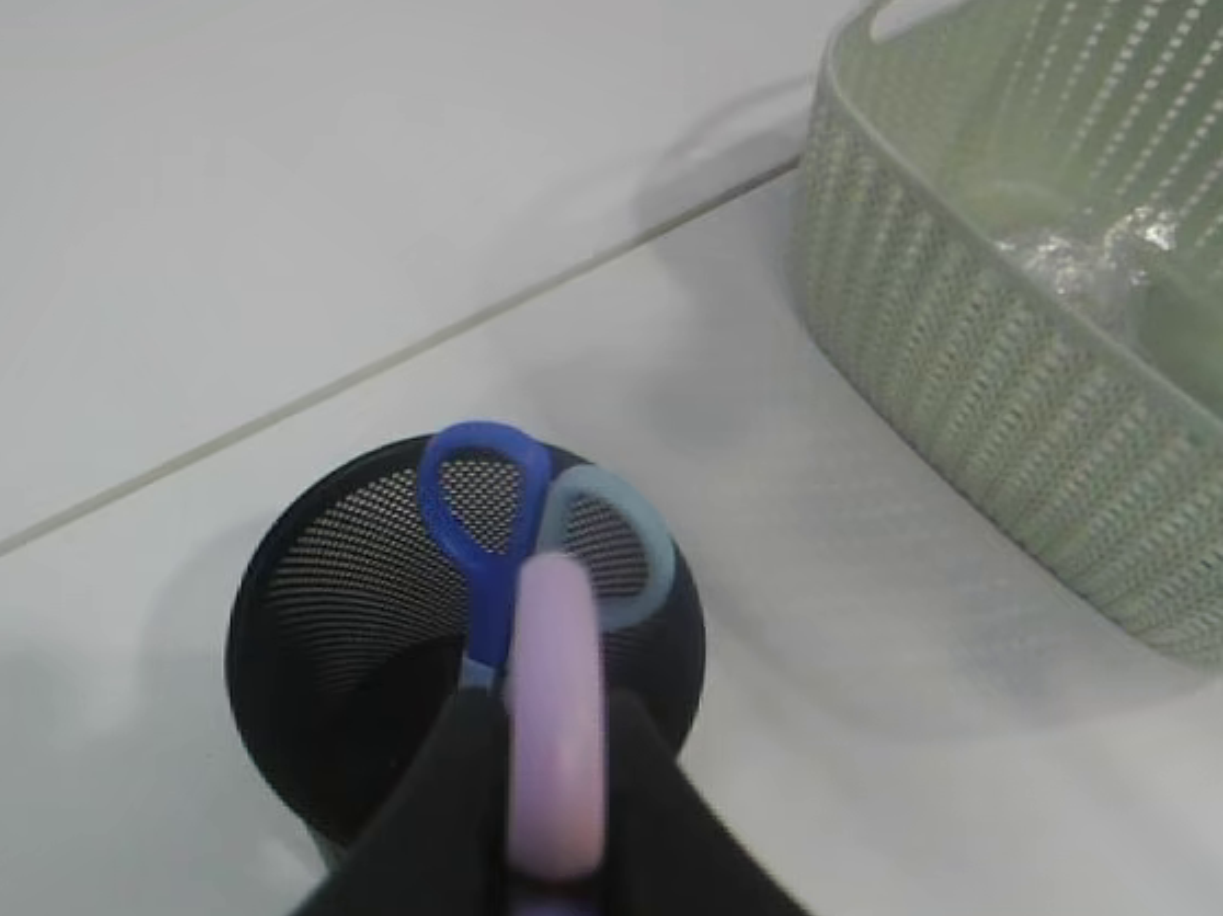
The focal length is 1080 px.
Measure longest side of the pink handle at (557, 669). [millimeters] About 29 millimeters
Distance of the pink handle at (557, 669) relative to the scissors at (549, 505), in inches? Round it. About 4 inches
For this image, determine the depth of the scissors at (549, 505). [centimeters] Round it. About 20 centimeters
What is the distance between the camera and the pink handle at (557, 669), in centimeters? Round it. About 10 centimeters
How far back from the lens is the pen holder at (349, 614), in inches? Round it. About 9 inches
